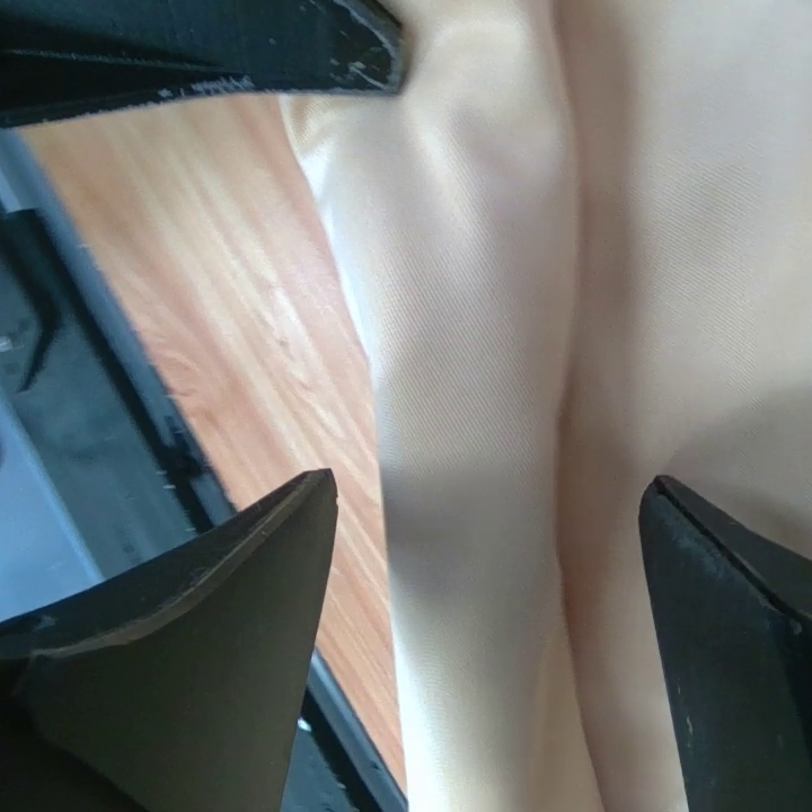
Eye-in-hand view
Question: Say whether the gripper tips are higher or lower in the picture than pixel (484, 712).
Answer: Higher

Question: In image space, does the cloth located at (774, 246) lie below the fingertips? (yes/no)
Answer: No

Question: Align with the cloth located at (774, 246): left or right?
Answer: Right

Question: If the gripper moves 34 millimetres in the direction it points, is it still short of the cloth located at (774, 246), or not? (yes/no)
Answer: No

